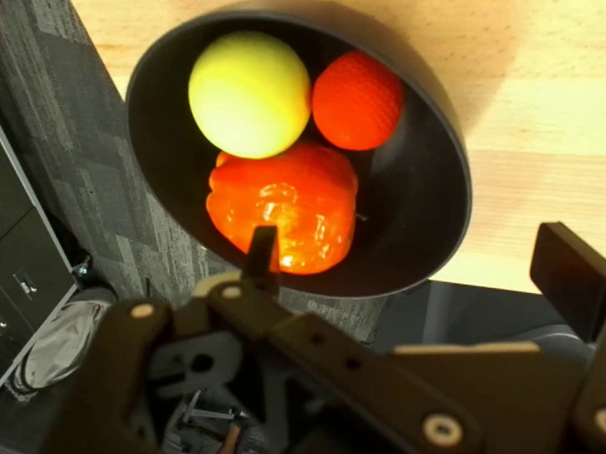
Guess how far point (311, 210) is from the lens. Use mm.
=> 243 millimeters or so.
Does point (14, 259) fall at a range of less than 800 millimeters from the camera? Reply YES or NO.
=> NO
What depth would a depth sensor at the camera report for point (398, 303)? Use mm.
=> The depth is 1818 millimeters.
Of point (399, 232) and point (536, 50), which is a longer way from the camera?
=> Point (399, 232) is the farther one.
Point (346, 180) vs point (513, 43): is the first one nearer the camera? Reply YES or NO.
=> NO
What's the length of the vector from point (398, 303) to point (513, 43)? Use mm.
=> Close to 1684 millimeters.
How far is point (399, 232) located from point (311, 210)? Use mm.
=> Close to 63 millimeters.
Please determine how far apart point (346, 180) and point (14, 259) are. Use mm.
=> About 1946 millimeters.
